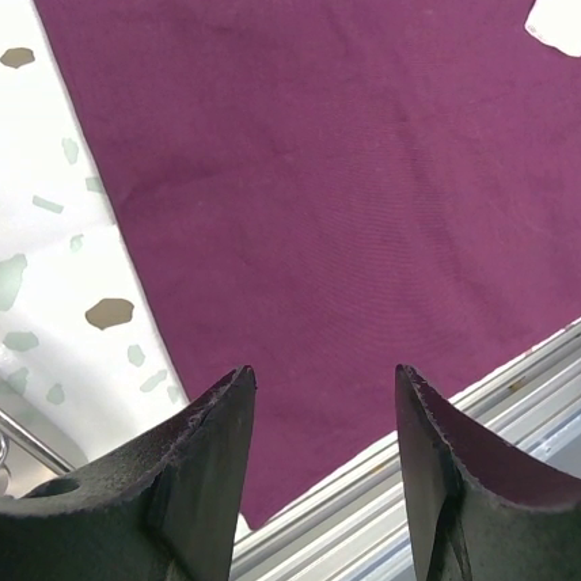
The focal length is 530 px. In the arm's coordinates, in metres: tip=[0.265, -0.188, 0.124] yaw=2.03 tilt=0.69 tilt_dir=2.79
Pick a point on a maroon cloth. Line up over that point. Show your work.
Maroon cloth: at (363, 179)
Where the gripper would land: (203, 256)
Error right in the picture ≈ 0.083 m
Error up in the picture ≈ 0.026 m
Picture right, in the arm's axes = (cos(yaw), sin(yaw)) = (cos(2.03), sin(2.03)) = (-0.443, 0.896)
Picture up, in the arm's axes = (-sin(yaw), cos(yaw)) = (-0.896, -0.443)
Move = error right · picture right + error up · picture up = 0.083 · (-0.443, 0.896) + 0.026 · (-0.896, -0.443) = (-0.060, 0.063) m
Target = tip + move = (0.265, -0.188) + (-0.060, 0.063) = (0.205, -0.125) m
Length of the move = √((-0.060)² + 0.063²) = 0.087 m
Lined up before moving (within 0.02 m)? 0.087 ≥ 0.02, so no
